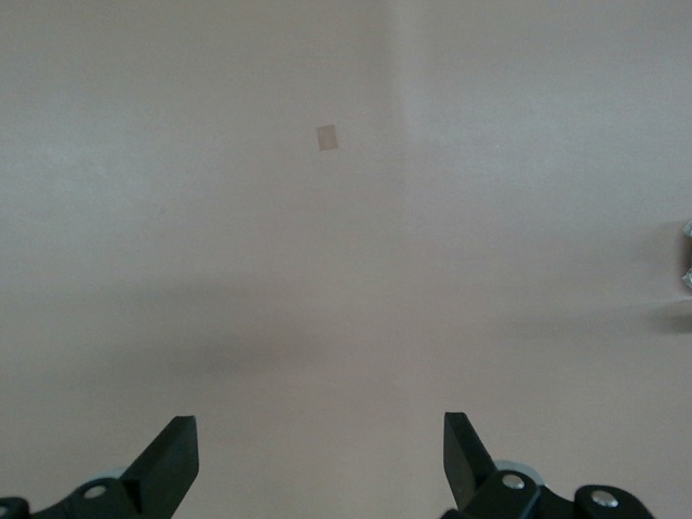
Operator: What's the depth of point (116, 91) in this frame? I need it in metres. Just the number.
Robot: 0.533
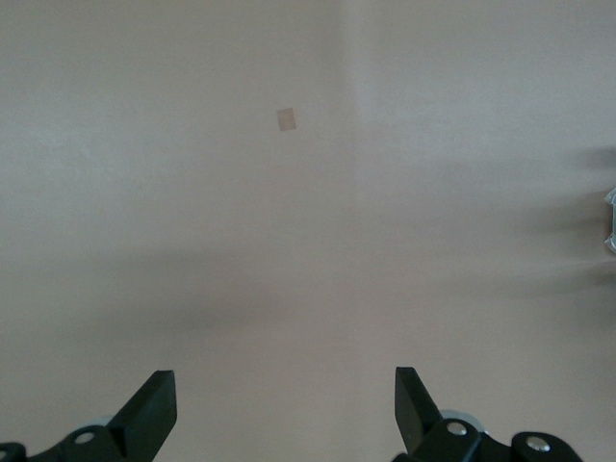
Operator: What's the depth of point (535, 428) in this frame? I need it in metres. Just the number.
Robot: 0.605
